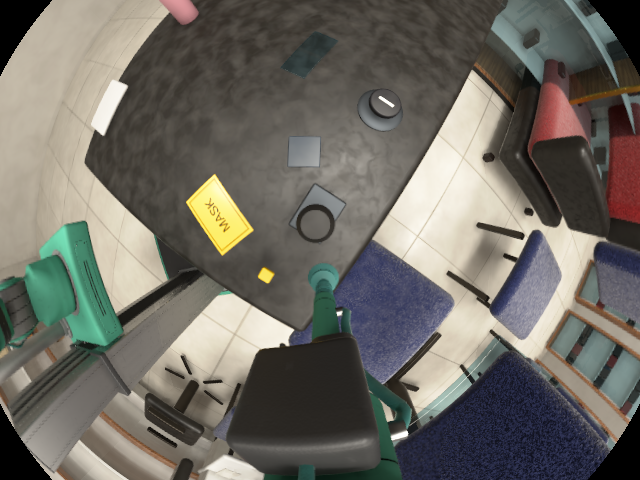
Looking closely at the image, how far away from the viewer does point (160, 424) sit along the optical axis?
883mm

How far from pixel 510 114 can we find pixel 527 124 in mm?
509

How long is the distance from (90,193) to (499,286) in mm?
3516

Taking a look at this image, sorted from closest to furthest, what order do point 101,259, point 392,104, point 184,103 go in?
1. point 392,104
2. point 184,103
3. point 101,259

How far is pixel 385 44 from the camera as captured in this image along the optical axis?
12.70 inches

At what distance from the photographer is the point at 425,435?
38.2cm

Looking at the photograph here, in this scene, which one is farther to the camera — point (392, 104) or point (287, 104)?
point (287, 104)

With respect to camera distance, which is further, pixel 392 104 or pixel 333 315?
pixel 392 104

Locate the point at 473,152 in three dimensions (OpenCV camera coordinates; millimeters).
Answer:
(987, -563, 1070)

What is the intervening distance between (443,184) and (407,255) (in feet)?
1.58

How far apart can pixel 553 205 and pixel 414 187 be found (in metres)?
0.99

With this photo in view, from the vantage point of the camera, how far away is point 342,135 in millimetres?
370

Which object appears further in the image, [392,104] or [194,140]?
[194,140]

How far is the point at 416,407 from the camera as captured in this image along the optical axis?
1.50 metres

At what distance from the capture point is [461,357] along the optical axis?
1381 millimetres

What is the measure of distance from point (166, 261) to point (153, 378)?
1749mm

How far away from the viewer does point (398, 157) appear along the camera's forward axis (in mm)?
377

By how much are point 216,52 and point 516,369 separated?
1023 millimetres

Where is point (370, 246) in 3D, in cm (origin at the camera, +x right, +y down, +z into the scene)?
(15.1, 1.9, 63.7)

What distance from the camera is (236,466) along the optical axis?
0.73m

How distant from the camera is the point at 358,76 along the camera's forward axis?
34.3 cm

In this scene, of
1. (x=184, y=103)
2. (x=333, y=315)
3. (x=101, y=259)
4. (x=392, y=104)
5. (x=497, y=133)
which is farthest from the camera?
(x=101, y=259)

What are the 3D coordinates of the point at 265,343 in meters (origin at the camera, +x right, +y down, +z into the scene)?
(-0.370, 0.702, 1.324)
